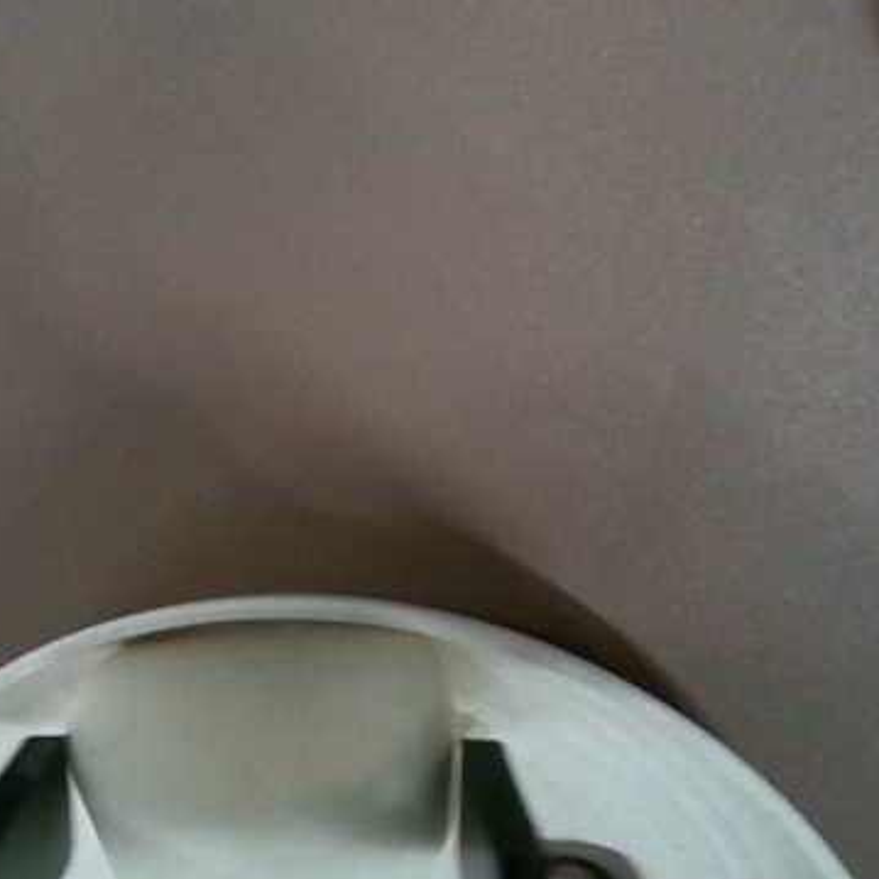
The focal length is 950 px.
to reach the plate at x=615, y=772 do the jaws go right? yes
